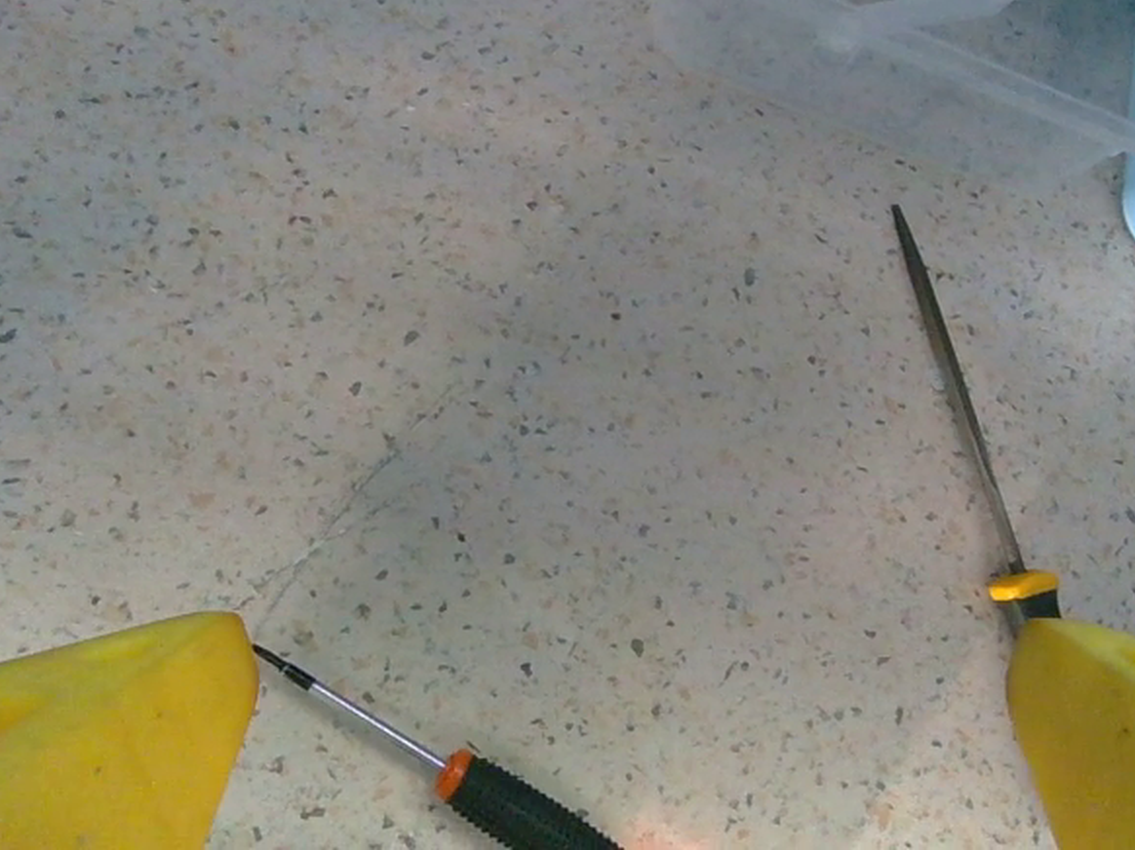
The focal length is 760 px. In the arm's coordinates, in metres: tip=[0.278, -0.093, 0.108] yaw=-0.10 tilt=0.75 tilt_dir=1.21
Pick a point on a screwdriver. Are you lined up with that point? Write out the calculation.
Screwdriver: at (490, 796)
Where the gripper would land if lowered straight down: (535, 614)
Offset right in the picture ~ -0.010 m
Offset up in the picture ~ -0.037 m
Picture right, in the arm's axes = (cos(yaw), sin(yaw)) = (cos(-0.10), sin(-0.10)) = (0.995, -0.100)
Picture up, in the arm's axes = (-sin(yaw), cos(yaw)) = (0.100, 0.995)
Move = offset right * picture right + offset up * picture up = -0.010 * (0.995, -0.100) + (-0.037) * (0.100, 0.995) = (-0.014, -0.036) m
Goal = tip + move = (0.278, -0.093) + (-0.014, -0.036) = (0.264, -0.129) m
Length of the move = sqrt((-0.014)**2 + (-0.036)**2) = 0.039 m
Lined up (within 0.02 m)? 0.039 >= 0.02, so no
